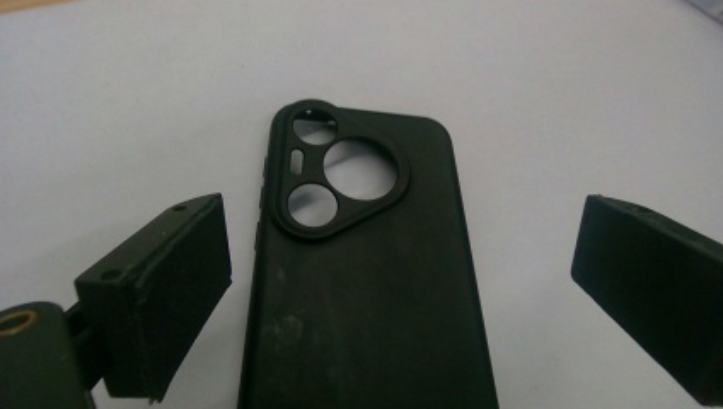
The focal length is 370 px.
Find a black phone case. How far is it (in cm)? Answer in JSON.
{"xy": [365, 328], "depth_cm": 11.7}
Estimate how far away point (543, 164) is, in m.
0.180
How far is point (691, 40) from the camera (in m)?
0.262
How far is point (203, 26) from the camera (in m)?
0.183
